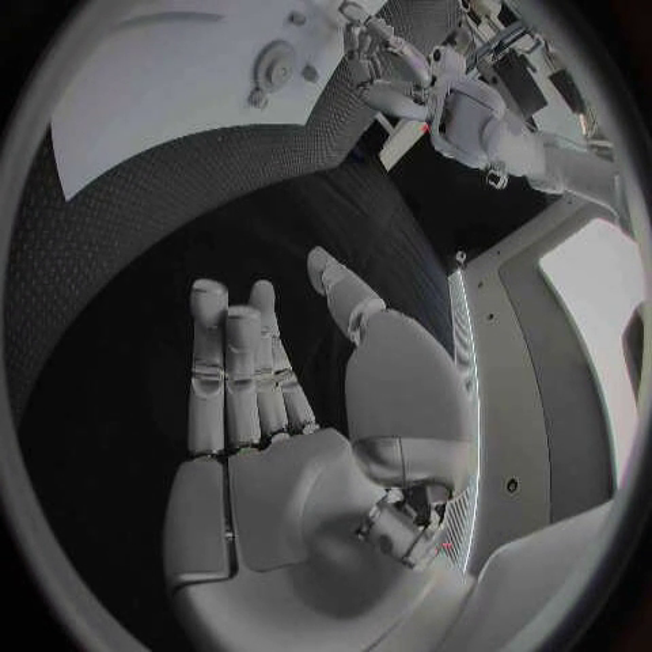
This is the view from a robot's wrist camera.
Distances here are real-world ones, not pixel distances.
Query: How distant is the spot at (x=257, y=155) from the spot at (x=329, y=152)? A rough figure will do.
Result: approximately 35 cm
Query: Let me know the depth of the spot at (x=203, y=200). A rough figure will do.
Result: approximately 24 cm
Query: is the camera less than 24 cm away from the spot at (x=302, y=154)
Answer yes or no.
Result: no
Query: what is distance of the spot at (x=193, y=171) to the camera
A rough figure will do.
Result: approximately 18 cm
